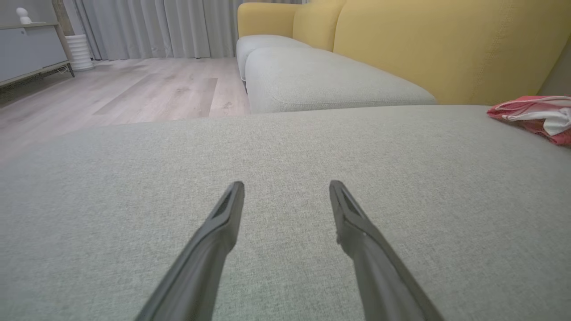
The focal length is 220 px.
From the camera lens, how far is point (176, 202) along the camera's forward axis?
0.196 metres

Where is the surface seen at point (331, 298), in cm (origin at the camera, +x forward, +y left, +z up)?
(13.9, -3.0, -8.2)

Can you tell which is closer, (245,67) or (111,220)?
(111,220)

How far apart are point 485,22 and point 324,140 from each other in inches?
26.89

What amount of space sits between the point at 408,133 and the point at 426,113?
0.133 meters

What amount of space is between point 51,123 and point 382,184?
5.836ft

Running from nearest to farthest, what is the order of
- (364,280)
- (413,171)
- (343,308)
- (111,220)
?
1. (364,280)
2. (343,308)
3. (111,220)
4. (413,171)

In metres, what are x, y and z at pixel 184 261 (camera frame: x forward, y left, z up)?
(0.065, 0.030, -0.027)

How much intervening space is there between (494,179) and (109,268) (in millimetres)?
369

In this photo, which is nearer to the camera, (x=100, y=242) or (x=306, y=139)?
(x=100, y=242)

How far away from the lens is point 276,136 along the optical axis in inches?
11.88

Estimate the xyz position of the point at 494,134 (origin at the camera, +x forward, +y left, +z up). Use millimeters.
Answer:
(331, -329, 57)

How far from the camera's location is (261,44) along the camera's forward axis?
153.6cm

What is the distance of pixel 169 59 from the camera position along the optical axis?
2991mm

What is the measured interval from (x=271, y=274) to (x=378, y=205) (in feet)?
0.374

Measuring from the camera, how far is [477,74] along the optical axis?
61.3 centimetres

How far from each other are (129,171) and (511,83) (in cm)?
97.1

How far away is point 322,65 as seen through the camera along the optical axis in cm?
85.4

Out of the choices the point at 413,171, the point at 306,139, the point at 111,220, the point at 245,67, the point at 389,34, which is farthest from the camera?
the point at 245,67

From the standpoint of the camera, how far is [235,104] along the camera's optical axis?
1520 millimetres

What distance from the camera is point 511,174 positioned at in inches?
9.52

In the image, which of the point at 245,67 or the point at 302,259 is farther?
the point at 245,67

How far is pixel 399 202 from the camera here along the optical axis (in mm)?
202
